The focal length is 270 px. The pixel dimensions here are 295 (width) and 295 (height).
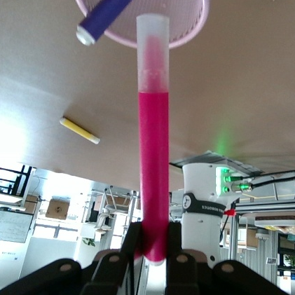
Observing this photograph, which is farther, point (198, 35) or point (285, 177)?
point (285, 177)

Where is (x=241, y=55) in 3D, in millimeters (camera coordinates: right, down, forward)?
(122, -118, 335)

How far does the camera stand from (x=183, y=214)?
2.481 ft

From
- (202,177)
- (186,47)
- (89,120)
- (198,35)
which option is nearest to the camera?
(198,35)

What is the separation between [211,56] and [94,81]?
20.6 cm

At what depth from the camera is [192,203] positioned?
73.4 cm

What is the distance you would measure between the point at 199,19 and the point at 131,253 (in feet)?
0.492

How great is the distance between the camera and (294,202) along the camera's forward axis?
134.7 centimetres

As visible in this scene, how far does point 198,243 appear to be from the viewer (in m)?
0.710

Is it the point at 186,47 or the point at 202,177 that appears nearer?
the point at 186,47

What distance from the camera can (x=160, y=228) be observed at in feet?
0.479

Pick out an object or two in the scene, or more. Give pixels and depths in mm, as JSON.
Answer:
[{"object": "plastic pen", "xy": [155, 146], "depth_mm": 138}]

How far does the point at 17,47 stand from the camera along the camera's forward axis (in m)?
0.411

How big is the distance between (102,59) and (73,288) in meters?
0.343

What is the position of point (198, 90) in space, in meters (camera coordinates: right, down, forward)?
(0.083, -0.092, 0.429)

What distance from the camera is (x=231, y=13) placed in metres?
0.277

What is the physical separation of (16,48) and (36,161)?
74.6 centimetres

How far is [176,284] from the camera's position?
0.315 ft
